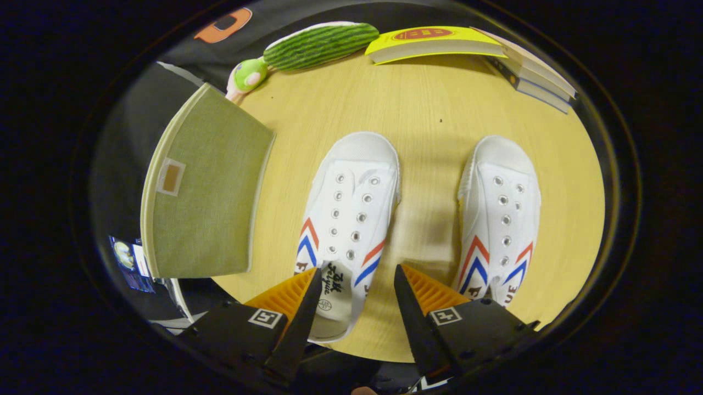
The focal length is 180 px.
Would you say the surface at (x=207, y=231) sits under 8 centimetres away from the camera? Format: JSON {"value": false}
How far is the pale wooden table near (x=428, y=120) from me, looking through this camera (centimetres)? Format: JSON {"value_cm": 18.8}
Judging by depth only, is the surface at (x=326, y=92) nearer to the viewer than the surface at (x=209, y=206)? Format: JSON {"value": false}
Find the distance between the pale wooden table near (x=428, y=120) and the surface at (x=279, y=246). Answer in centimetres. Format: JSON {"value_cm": 26.0}
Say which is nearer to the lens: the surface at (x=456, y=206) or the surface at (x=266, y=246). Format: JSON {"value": "surface at (x=456, y=206)"}
